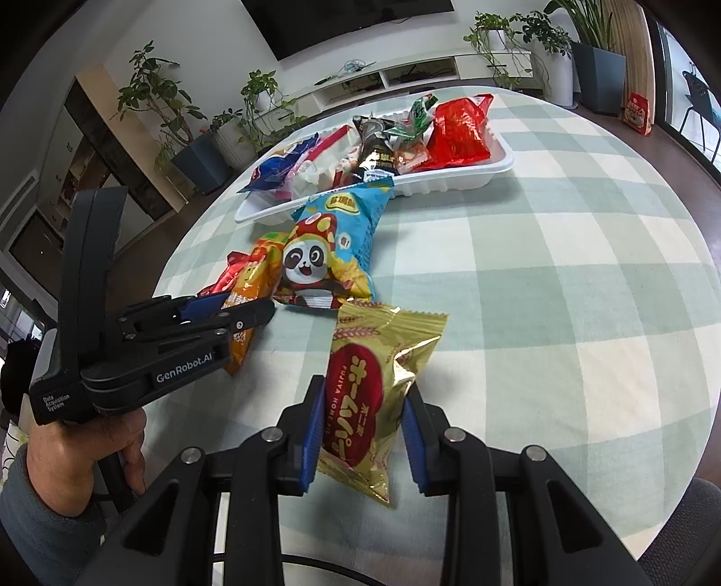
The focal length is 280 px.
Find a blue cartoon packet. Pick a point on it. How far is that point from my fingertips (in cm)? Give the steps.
Where the fingertips would meet: at (364, 388), depth ≈ 12.9 cm
Blue cartoon packet: at (326, 253), depth ≈ 15.4 cm
Ahead = object depth - fingertip depth = 15.4 - 12.9 = 2.5 cm
Right of the fingertips ≈ -2.1 cm
Down from the fingertips ≈ -7.0 cm
Distance = √(ahead² + right² + down²) = √(2.5² + (-2.1)² + (-7.0)²) = 7.7 cm
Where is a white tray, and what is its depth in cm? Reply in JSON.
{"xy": [436, 181], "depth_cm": 19.4}
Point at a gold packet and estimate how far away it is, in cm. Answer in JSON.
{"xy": [381, 346], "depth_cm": 10.2}
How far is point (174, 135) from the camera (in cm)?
165.1
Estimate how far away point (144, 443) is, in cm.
17.7
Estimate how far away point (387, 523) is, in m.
0.10
